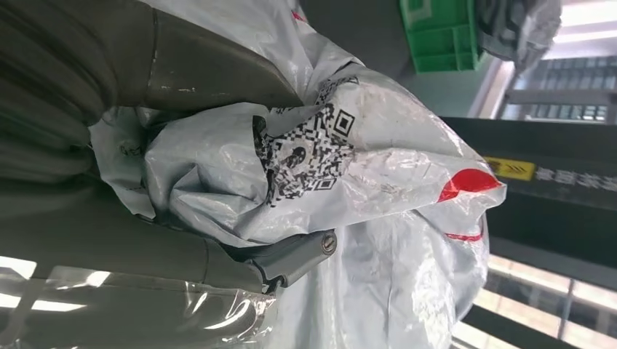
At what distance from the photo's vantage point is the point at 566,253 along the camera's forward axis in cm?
26.3

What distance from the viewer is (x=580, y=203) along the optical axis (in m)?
0.278

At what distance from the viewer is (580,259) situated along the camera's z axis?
0.840 ft

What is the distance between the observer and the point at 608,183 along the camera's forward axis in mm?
276

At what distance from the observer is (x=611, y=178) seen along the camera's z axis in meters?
0.276
